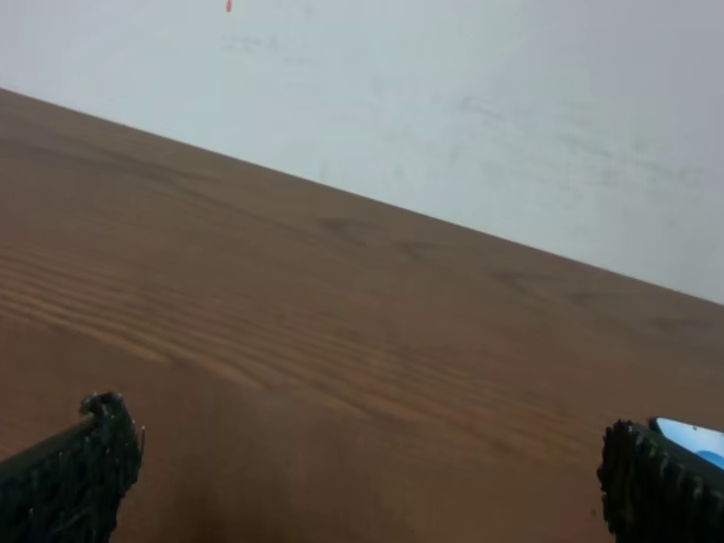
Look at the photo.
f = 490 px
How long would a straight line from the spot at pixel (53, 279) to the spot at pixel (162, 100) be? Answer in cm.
30.6
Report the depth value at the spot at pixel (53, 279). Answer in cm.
34.6
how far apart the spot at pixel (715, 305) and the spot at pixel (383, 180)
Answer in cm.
47.6
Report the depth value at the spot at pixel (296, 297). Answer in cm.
40.5
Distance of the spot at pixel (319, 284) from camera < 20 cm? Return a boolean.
False
